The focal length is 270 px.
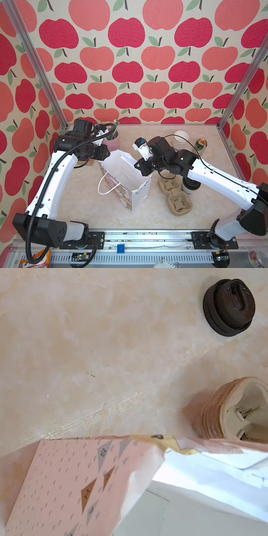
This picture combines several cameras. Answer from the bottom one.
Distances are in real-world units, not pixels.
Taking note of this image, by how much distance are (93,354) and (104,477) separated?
28.9 centimetres

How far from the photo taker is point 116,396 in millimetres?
398

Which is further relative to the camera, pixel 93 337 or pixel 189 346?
pixel 189 346

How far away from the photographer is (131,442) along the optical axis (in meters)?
0.120

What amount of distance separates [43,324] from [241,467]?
0.312 m

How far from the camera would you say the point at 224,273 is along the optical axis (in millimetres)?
537

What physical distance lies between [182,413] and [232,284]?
0.720ft

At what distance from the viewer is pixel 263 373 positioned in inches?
21.40

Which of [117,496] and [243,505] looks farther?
[243,505]

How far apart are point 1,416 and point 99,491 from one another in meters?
0.251

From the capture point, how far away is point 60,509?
15.1 cm

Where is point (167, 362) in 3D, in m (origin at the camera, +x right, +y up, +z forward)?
(0.048, 0.057, 0.450)

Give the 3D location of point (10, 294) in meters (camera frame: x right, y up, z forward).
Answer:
(-0.170, 0.138, 0.345)

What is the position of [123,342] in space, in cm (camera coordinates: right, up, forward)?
(-1.9, 8.4, 41.8)

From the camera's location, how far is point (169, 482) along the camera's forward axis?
5.73 inches

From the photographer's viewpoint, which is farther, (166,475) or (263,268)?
(263,268)

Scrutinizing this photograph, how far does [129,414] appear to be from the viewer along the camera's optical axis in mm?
404

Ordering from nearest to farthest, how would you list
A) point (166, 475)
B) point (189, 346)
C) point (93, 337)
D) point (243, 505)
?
point (166, 475)
point (243, 505)
point (93, 337)
point (189, 346)

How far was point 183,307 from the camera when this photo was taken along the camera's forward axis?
0.482m

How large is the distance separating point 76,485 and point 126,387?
0.880 feet

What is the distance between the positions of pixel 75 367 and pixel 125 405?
0.089m

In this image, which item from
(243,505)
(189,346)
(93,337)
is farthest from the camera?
(189,346)

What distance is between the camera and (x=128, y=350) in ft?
1.377
